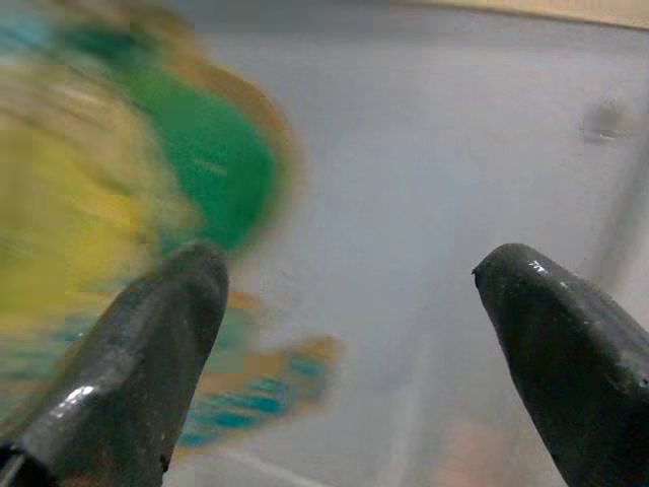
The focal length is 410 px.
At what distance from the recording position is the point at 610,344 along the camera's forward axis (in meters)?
0.063

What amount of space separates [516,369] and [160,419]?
6.8 cm

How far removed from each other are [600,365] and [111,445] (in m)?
0.073

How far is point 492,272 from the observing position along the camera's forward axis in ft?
0.304

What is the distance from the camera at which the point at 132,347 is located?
0.198 feet

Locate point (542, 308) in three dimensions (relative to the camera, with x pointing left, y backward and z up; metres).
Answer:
(-0.040, -0.075, -0.013)

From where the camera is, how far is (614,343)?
6.2 cm

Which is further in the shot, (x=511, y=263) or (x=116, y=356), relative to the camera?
(x=511, y=263)

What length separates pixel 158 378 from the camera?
0.066m

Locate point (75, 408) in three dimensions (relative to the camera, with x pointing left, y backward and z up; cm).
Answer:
(3.2, -5.3, -2.2)

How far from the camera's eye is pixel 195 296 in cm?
8.0

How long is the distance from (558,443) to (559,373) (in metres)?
0.012

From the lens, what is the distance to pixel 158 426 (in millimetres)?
67

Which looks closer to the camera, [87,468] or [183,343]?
[87,468]

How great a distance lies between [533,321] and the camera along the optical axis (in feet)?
0.258

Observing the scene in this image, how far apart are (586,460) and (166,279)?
76mm

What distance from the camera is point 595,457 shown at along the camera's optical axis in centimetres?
6.3

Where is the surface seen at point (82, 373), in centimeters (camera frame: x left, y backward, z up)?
(3.3, -5.6, -1.9)

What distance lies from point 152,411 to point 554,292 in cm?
7.0
